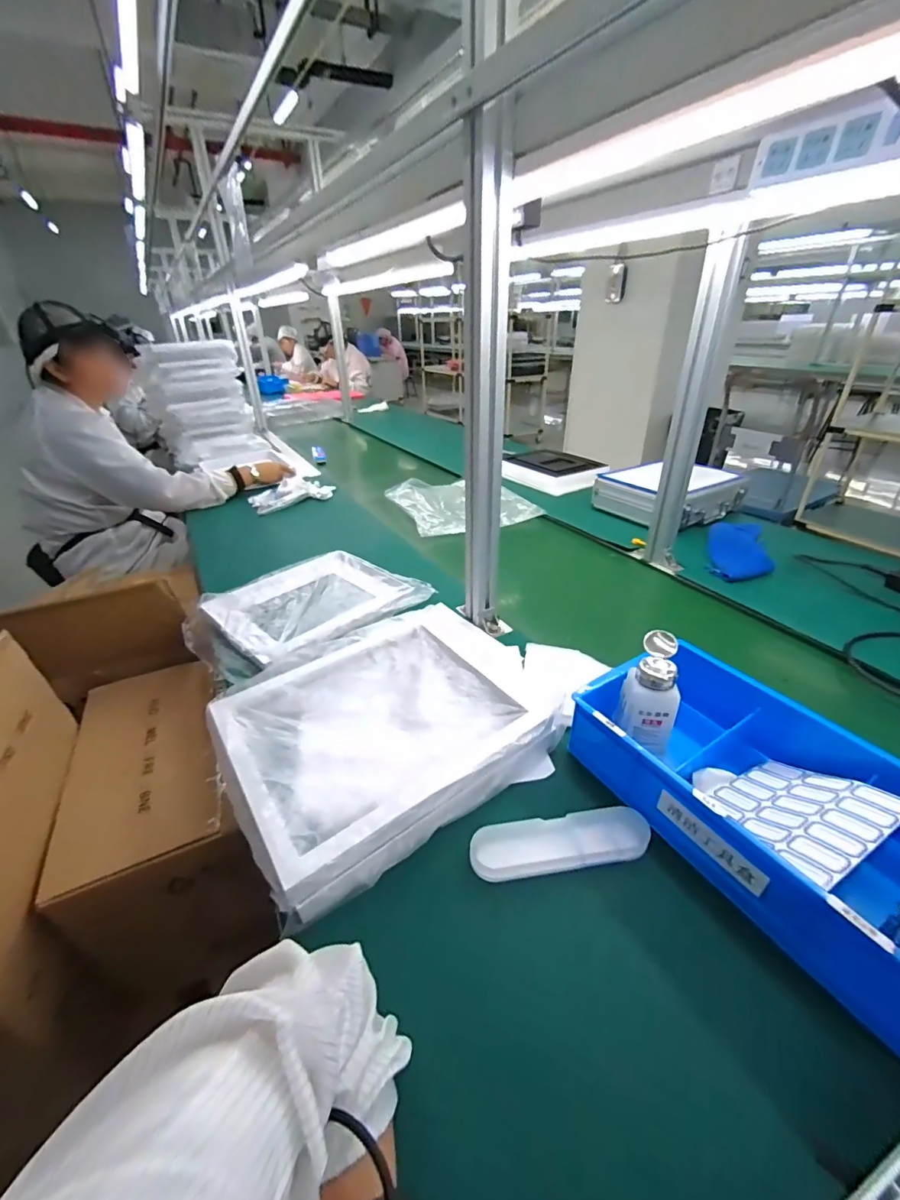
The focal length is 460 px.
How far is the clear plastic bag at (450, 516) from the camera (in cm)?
128.5
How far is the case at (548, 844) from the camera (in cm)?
45.6
